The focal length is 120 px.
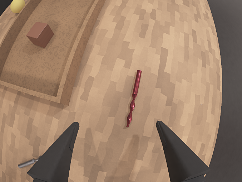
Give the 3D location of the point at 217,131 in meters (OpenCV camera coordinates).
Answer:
(0.167, 0.071, 0.157)

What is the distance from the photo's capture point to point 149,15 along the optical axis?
192 millimetres

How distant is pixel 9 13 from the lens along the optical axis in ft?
0.59

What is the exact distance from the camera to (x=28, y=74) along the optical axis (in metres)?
0.15

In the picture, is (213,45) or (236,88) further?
(236,88)

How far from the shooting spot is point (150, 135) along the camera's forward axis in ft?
0.49

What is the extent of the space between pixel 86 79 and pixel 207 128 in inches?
7.91

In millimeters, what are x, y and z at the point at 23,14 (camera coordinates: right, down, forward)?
(-198, -154, 153)

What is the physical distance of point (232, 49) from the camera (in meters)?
1.09

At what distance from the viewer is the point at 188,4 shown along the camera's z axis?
21.7 centimetres

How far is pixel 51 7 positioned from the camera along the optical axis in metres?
0.18

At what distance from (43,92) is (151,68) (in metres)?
0.16

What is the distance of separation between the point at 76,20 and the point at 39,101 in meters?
0.14

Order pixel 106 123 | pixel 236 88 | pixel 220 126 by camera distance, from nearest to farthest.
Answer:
pixel 106 123, pixel 220 126, pixel 236 88

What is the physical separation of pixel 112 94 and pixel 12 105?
0.550ft

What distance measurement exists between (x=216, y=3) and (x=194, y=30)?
8.124 feet

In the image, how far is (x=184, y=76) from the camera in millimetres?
171

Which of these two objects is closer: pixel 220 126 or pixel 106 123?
pixel 106 123

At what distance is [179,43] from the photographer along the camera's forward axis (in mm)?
184

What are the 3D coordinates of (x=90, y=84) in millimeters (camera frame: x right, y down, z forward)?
(-41, -9, 158)

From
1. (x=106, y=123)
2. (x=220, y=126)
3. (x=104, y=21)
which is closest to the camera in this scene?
(x=106, y=123)

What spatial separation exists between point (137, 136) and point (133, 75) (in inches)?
3.21

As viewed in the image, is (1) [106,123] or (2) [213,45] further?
(2) [213,45]
